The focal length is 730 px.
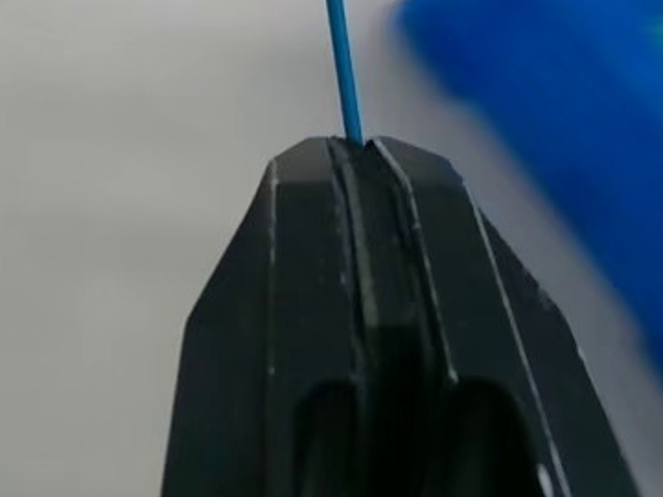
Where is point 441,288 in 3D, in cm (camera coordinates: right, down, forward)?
(0.9, 0.3, 6.3)

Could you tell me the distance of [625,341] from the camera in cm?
22.3

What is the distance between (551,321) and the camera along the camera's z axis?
0.065m

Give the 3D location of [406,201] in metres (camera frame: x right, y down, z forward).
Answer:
(0.007, -0.005, 0.070)

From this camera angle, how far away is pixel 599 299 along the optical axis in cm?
22.6

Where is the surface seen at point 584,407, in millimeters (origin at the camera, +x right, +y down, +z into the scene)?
(21, 13, 61)

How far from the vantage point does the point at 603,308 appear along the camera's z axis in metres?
0.225

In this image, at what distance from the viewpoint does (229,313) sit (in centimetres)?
6.3

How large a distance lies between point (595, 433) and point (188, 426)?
3.3cm

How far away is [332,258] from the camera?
6.5 cm

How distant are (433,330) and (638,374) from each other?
0.181 metres

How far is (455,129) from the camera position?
0.782ft

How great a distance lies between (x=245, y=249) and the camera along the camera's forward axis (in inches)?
2.69

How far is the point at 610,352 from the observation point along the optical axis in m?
0.221
